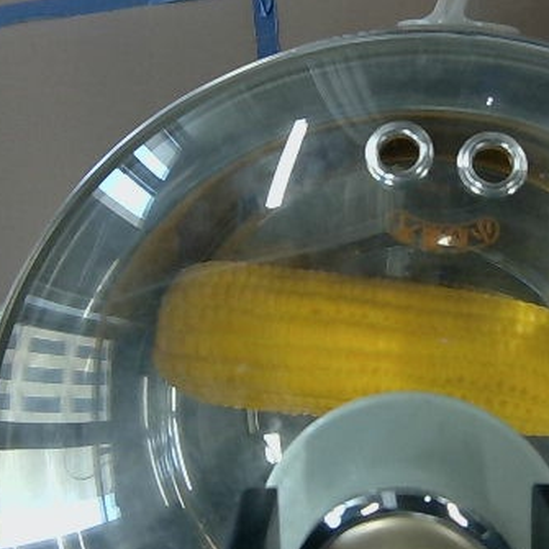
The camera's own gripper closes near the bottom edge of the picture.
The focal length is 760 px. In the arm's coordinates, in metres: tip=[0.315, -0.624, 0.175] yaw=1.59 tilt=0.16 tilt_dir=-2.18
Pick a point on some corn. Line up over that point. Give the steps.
Corn: pixel (256, 336)
Where the gripper would land: (403, 525)
Error right in the image ≈ -0.050 m
Error up in the image ≈ 0.031 m
Image right, in the arm's axes = (cos(yaw), sin(yaw)) = (cos(1.59), sin(1.59)) = (-0.019, 1.000)
Image up, in the arm's axes = (-sin(yaw), cos(yaw)) = (-1.000, -0.019)
Move = error right × image right + error up × image up = -0.050 × (-0.019, 1.000) + 0.031 × (-1.000, -0.019) = (-0.030, -0.051) m
Target = tip + move = (0.315, -0.624) + (-0.030, -0.051) = (0.285, -0.675) m
Length of the move = √((-0.030)² + (-0.051)²) = 0.059 m
Lined up to begin with (within 0.02 m)? 0.059 ≥ 0.02, so no
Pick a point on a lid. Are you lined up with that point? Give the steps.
Lid: pixel (482, 163)
Where the gripper would land: (403, 525)
Error right in the image ≈ 0.021 m
Error up in the image ≈ 0.083 m
Image right, in the arm's axes = (cos(yaw), sin(yaw)) = (cos(1.59), sin(1.59)) = (-0.019, 1.000)
Image up, in the arm's axes = (-sin(yaw), cos(yaw)) = (-1.000, -0.019)
Move = error right × image right + error up × image up = 0.021 × (-0.019, 1.000) + 0.083 × (-1.000, -0.019) = (-0.083, 0.019) m
Target = tip + move = (0.315, -0.624) + (-0.083, 0.019) = (0.232, -0.605) m
Length of the move = √((-0.083)² + 0.019²) = 0.085 m
Lined up (within 0.02 m)? 0.085 ≥ 0.02, so no
